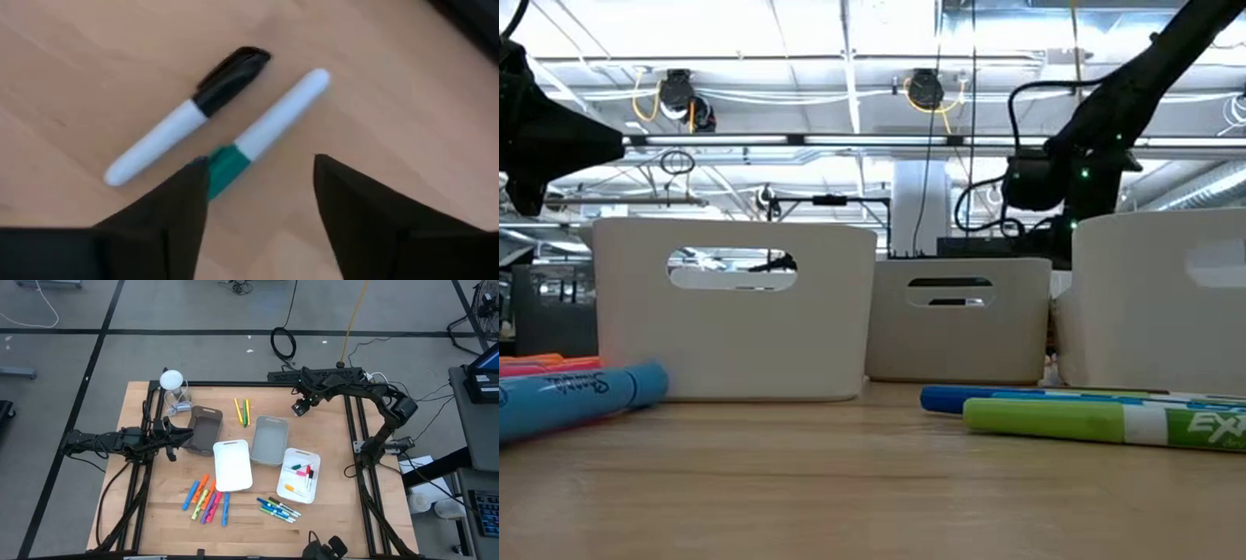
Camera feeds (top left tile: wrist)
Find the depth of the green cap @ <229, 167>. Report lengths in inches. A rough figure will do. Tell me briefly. 5 inches or so.
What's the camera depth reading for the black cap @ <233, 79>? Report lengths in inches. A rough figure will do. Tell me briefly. Maybe 5 inches.
